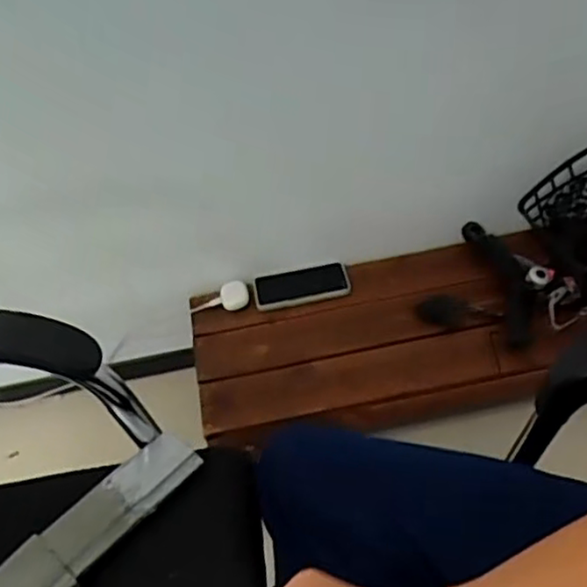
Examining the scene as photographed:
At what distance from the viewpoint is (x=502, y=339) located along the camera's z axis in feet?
3.494

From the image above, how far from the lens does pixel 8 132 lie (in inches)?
35.39

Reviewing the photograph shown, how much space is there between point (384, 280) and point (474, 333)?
0.181 metres

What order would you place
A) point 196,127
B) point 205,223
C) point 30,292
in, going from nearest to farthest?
point 196,127 < point 205,223 < point 30,292

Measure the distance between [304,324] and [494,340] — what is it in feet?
1.017

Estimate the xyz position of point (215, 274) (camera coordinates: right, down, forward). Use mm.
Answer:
(-135, -33, 1153)

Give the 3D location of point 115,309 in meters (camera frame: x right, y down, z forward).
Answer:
(-0.320, 0.028, 1.204)

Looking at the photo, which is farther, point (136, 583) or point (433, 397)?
point (433, 397)

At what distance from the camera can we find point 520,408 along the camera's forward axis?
1.149 m

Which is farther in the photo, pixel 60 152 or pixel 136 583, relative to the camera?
pixel 60 152

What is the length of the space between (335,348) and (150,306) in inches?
13.98

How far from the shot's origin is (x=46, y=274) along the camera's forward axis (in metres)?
1.117

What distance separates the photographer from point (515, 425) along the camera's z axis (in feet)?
3.766

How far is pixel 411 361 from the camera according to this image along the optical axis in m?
1.042

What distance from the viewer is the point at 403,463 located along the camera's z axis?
563mm

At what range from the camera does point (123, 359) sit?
1.293 metres

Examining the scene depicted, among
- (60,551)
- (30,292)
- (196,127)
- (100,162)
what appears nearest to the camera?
(60,551)

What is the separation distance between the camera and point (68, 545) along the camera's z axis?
56.4 cm

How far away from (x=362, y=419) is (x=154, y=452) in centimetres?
45.4

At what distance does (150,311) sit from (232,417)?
12.07 inches

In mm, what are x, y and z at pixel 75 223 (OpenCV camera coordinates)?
(-336, -109, 1034)

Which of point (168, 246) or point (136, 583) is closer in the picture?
point (136, 583)

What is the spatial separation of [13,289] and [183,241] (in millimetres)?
319
